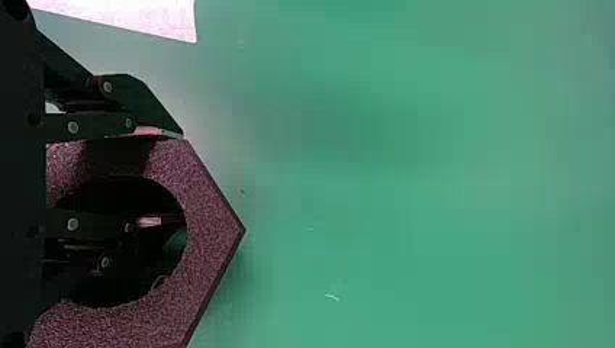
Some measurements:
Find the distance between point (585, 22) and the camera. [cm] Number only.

29.4

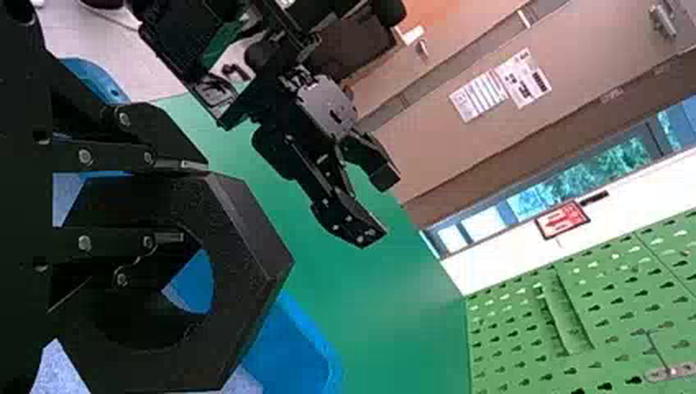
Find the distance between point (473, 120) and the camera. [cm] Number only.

224.0

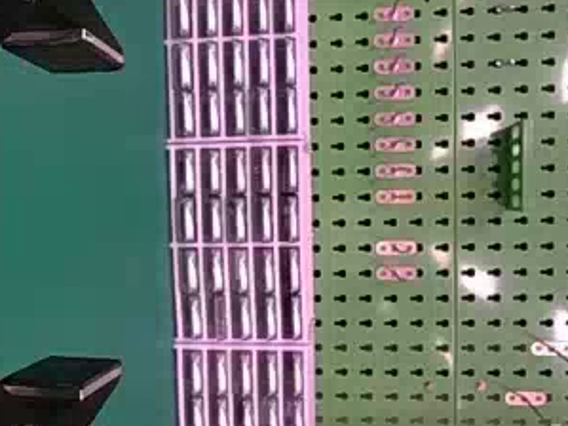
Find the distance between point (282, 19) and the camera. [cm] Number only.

64.9

